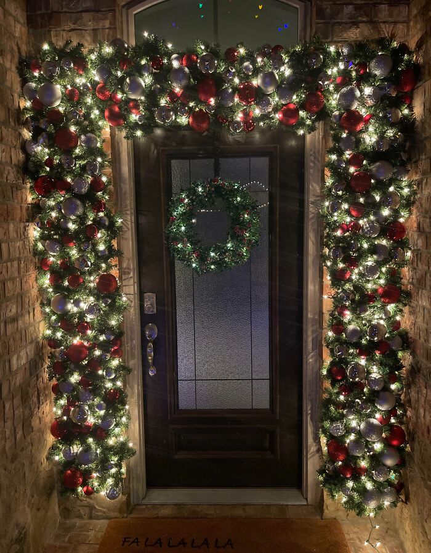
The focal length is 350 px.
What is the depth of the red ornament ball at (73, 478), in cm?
219.5
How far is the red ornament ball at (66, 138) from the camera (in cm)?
193.8
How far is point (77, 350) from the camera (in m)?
2.094
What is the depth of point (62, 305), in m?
2.037
